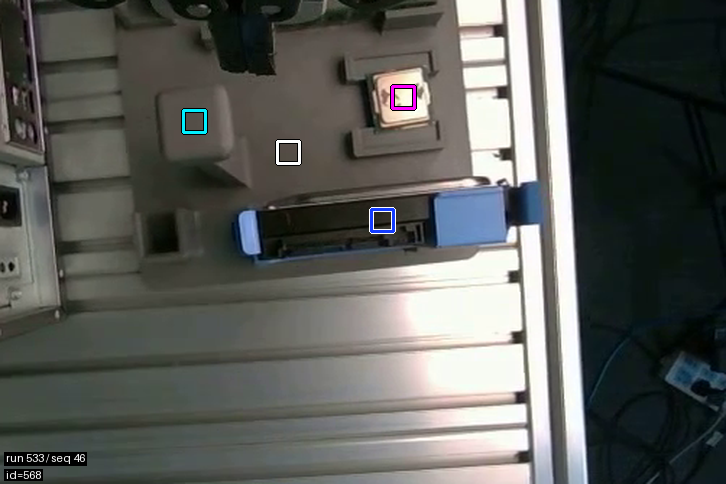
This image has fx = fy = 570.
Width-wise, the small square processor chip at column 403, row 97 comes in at 36 mm.
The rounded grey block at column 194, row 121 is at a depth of 228 mm.
